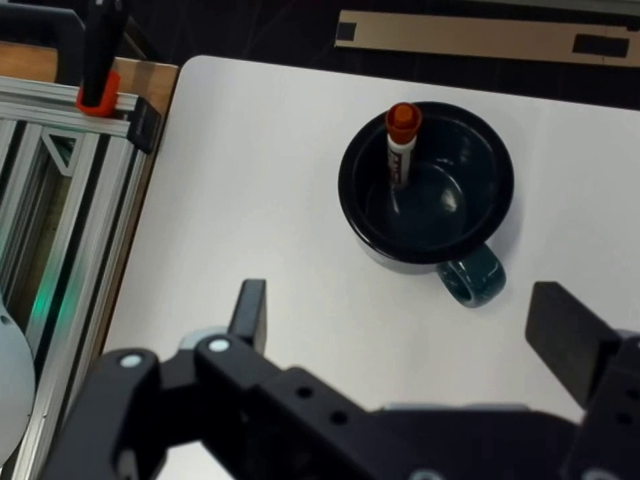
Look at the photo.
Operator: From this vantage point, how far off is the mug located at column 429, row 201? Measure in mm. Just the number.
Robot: 378
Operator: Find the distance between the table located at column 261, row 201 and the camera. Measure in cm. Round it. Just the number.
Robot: 40
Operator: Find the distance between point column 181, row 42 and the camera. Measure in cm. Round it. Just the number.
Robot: 134
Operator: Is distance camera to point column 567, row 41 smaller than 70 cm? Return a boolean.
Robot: false
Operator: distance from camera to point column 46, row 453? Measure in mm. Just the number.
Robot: 360
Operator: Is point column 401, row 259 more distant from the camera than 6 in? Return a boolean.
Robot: true
